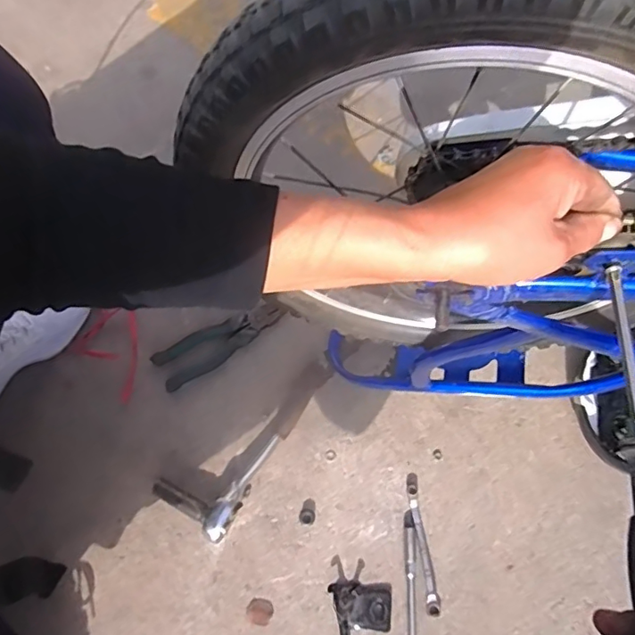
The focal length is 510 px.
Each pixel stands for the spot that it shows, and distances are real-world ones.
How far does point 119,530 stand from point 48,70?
28.51 inches

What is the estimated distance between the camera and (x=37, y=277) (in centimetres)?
28.8

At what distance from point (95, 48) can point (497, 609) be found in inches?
39.96

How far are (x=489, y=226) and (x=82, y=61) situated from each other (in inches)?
33.40

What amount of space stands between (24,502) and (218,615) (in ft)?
0.862

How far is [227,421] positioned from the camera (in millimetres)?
652

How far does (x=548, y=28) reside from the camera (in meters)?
0.214

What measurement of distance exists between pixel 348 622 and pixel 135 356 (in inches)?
16.09

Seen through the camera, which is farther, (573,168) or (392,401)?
(392,401)

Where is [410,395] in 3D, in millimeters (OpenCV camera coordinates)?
(121, 101, 665)

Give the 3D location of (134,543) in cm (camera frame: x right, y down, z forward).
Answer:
(-21.6, 26.6, 60.1)

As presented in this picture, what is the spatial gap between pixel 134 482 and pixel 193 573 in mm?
129

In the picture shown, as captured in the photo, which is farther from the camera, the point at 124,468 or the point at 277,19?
the point at 124,468

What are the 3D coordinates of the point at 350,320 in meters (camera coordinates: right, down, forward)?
(0.034, 0.003, 0.515)

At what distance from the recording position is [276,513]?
621mm

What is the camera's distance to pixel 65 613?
1.798 ft

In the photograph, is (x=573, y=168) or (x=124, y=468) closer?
(x=573, y=168)

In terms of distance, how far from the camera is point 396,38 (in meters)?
0.229

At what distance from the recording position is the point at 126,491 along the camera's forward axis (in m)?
0.620

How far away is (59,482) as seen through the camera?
614 millimetres

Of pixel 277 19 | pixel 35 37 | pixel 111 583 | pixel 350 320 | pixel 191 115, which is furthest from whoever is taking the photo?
pixel 35 37

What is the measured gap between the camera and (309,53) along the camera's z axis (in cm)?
24.4

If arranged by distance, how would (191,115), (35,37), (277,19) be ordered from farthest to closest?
(35,37) → (191,115) → (277,19)
